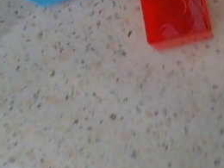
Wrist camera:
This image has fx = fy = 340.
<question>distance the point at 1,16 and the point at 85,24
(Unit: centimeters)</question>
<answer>5.9 cm</answer>
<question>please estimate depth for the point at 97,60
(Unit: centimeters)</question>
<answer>19.9 cm</answer>
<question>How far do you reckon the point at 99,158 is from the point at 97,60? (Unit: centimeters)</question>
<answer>5.6 cm</answer>
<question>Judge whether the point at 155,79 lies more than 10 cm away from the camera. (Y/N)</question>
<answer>Y</answer>
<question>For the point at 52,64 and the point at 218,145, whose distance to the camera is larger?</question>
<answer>the point at 52,64</answer>
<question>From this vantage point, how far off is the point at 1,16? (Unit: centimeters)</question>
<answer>22.5 cm</answer>
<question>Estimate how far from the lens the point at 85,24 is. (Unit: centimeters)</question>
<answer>20.4 cm</answer>
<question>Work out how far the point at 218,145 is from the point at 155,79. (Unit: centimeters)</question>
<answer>4.9 cm</answer>
